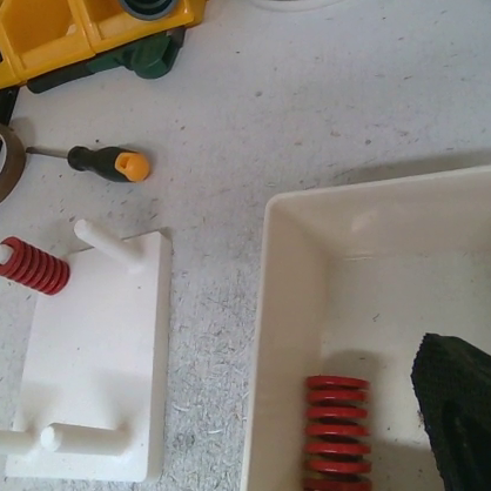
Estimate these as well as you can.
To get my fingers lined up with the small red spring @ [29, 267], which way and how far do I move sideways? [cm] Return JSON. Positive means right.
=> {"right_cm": -11.9}
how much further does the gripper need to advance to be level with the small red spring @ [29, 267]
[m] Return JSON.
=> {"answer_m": 0.203}
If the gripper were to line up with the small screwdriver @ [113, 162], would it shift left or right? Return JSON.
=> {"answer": "left"}
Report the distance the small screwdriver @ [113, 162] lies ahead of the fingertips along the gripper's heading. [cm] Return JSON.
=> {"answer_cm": 27.8}
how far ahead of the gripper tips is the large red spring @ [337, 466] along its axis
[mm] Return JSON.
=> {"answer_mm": 54}
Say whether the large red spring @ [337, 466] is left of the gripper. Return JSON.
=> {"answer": false}
